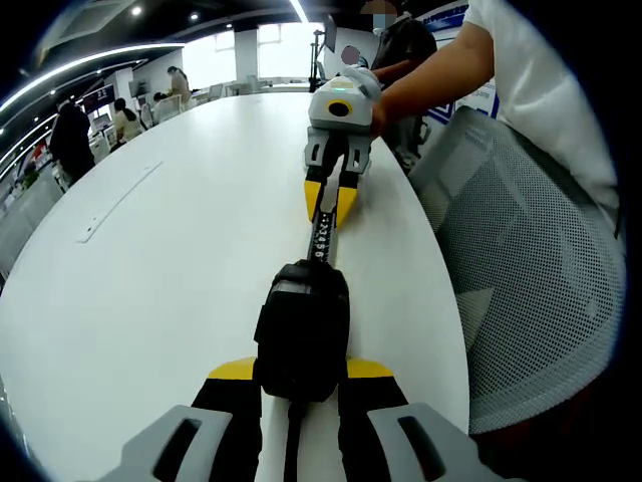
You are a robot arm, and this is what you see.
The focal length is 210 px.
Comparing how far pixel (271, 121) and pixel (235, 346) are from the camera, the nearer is pixel (235, 346).
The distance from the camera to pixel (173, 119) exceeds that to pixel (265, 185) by 52.7 centimeters.
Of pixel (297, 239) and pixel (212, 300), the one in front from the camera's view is pixel (212, 300).
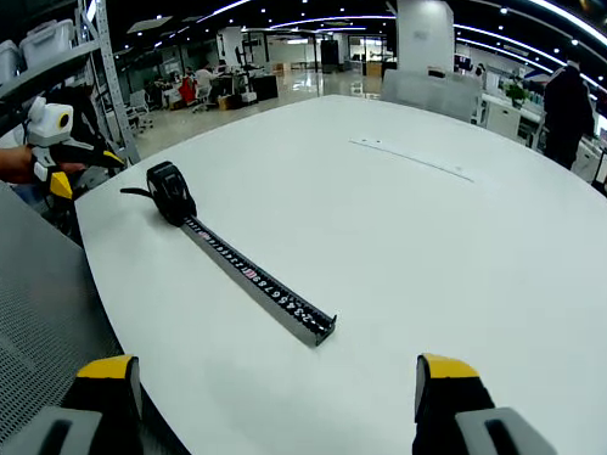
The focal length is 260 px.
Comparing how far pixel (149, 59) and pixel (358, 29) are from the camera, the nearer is pixel (149, 59).
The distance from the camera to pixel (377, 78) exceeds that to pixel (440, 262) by 493.3 centimeters.
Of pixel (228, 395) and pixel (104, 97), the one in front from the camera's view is pixel (228, 395).
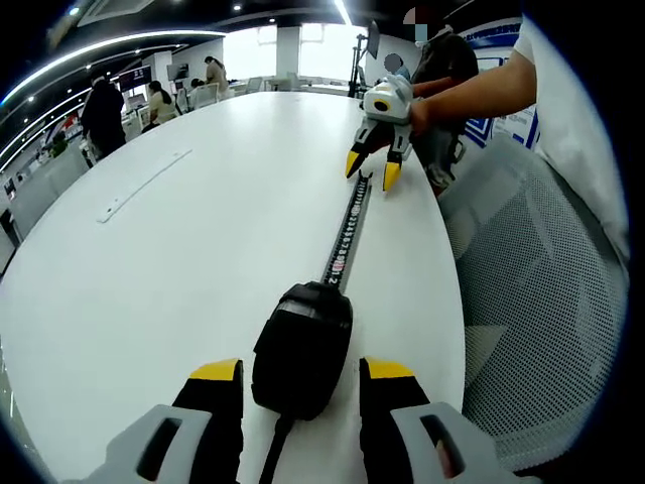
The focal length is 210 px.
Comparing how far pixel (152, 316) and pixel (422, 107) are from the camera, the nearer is pixel (152, 316).
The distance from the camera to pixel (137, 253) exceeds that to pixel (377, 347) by 4.4 centimeters.
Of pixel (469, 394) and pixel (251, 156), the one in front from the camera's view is pixel (469, 394).
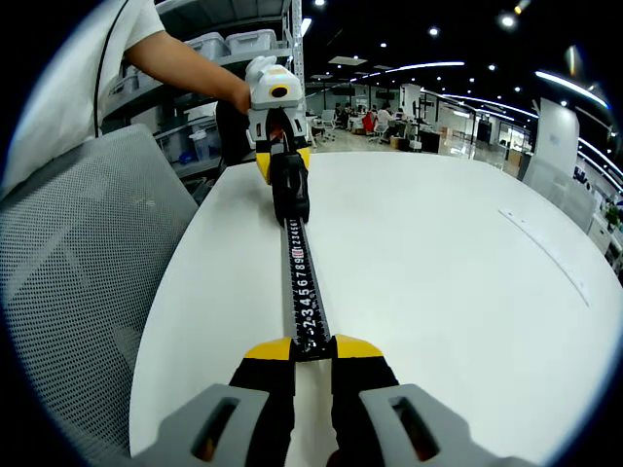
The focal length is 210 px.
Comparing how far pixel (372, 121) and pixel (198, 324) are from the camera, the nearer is pixel (198, 324).
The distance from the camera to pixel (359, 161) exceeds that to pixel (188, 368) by 39.7 centimeters.
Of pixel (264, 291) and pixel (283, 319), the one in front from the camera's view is pixel (283, 319).
